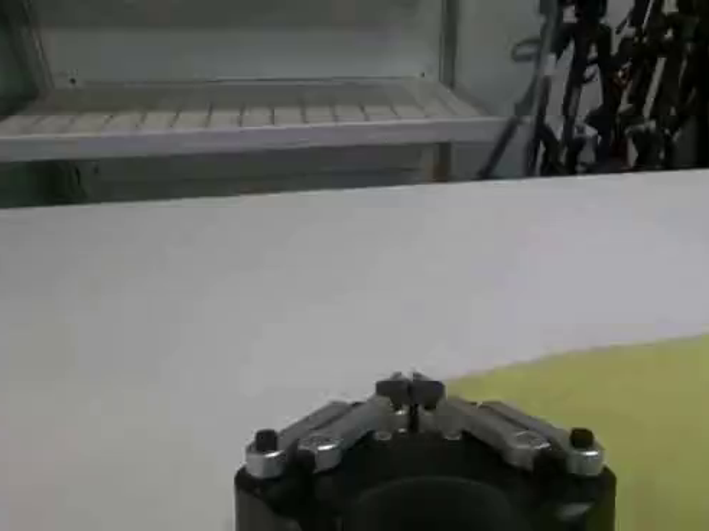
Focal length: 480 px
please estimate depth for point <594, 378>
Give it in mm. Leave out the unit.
229
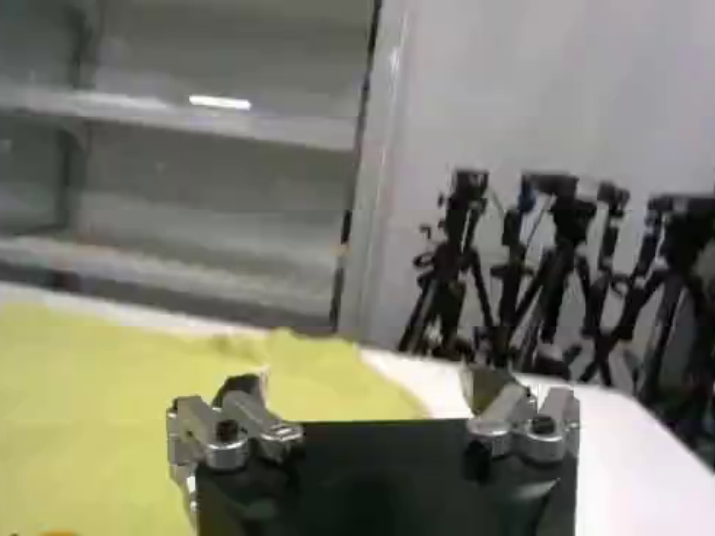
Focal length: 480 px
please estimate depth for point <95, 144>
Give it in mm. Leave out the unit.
1481
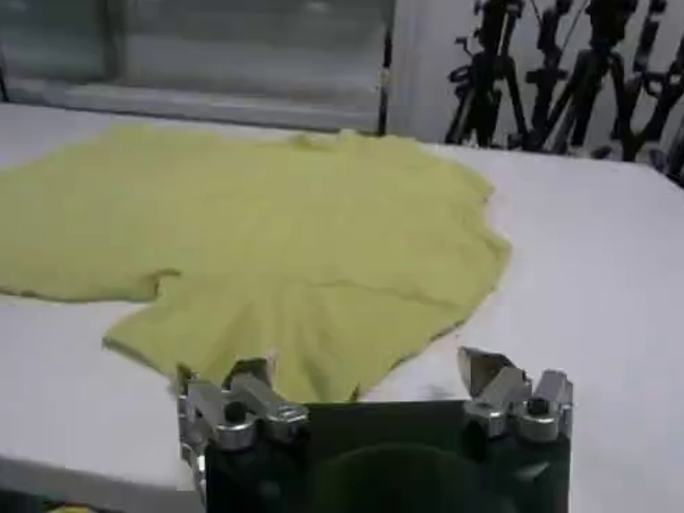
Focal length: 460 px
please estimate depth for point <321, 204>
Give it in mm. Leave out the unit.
458
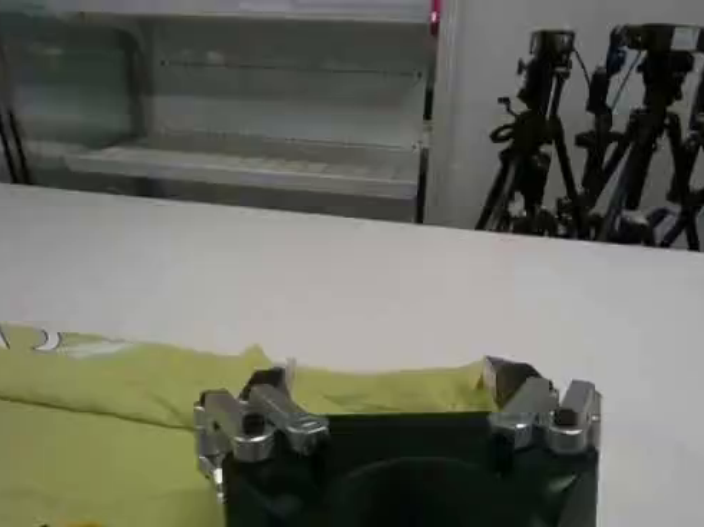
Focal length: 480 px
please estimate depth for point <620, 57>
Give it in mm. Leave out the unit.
981
